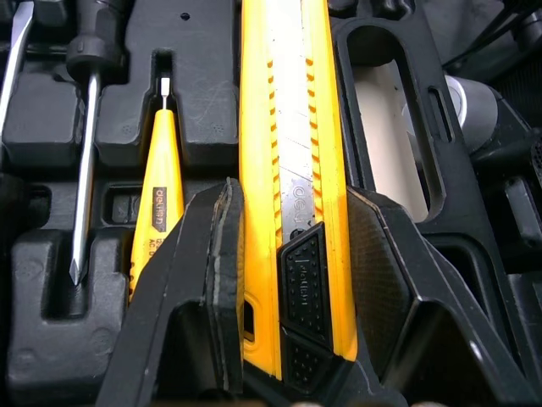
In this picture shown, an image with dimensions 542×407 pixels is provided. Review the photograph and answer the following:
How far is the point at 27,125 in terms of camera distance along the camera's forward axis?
4.26 inches

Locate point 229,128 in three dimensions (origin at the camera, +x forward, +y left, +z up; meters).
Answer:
(0.113, 0.014, 0.025)

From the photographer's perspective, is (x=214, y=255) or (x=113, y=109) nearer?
(x=214, y=255)

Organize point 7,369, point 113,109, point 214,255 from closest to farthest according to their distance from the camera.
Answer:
point 214,255 → point 7,369 → point 113,109

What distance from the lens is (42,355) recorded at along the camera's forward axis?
0.088m

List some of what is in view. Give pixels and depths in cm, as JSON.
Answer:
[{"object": "yellow tester pen", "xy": [161, 196], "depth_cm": 10.5}]

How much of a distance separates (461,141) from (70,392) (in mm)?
158

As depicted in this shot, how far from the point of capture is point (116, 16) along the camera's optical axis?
0.131m

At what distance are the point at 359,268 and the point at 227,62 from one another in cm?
8.9

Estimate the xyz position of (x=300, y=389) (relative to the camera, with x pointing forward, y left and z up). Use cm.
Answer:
(8.1, -0.7, -4.6)

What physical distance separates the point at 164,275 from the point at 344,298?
46 mm

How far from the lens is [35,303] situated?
0.303 feet

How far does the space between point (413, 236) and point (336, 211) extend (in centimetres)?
2.5

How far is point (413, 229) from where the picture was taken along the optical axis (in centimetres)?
6.9

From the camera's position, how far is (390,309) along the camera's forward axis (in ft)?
0.211

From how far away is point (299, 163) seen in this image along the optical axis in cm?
9.4

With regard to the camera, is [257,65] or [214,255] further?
[257,65]

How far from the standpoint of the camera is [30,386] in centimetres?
8.7
